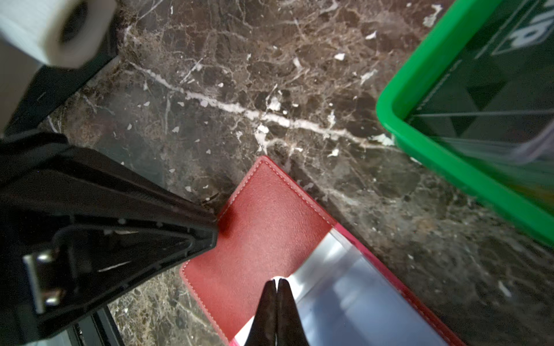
Of the red cover at column 263, row 224 and the point at column 484, row 195, which is a longer way from the camera?
=> The red cover at column 263, row 224
Need to know the nearer one: the point at column 470, row 28 or the point at column 76, row 94.
=> The point at column 470, row 28
Along the viewing direction, how far away is the point at column 451, row 121 in centimetres?
=> 8 centimetres
How far back from the point at column 412, row 90 is the point at column 231, row 117 along the optical axis in centimetres?
=> 7 centimetres
What is the direct line distance between the red cover at column 263, row 224 and the point at column 412, row 90 in centimetres?
=> 10 centimetres
depth of the point at column 479, row 211
[centimetres]
=> 9 centimetres
